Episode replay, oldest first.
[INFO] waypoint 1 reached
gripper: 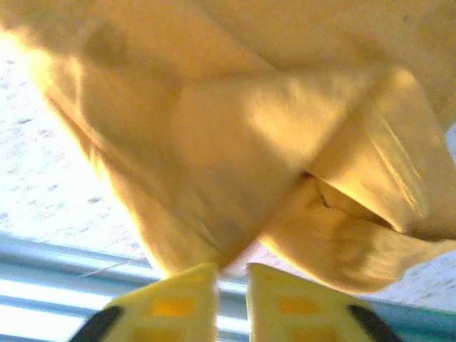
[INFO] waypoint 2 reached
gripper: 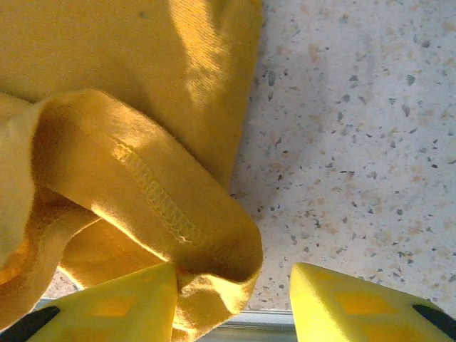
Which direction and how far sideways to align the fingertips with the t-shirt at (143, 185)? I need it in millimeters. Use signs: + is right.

-30

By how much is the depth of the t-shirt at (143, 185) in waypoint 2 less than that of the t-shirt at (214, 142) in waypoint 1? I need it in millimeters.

25

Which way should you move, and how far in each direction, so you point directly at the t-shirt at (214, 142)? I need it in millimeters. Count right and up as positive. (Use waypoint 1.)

[-8, +31]

